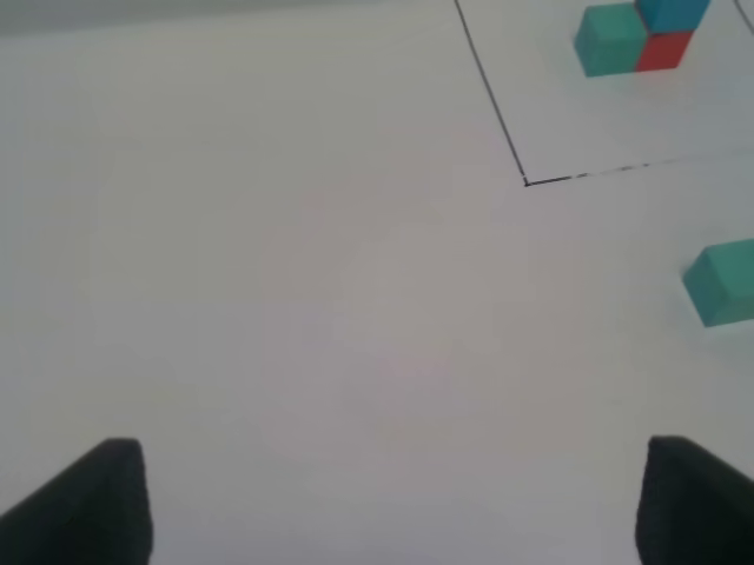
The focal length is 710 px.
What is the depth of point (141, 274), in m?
0.50
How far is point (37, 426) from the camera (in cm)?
44.1
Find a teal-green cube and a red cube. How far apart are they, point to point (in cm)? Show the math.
Teal-green cube: at (610, 38), depth ≈ 57.8 cm
Red cube: at (663, 52), depth ≈ 59.5 cm
Difference across the image ≈ 4.9 cm
Depth difference = 59.5 - 57.8 = 1.7 cm
Total distance = √(difference across the image² + depth difference²) = √(4.9² + 1.7²) = 5.2 cm
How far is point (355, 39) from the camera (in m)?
0.63
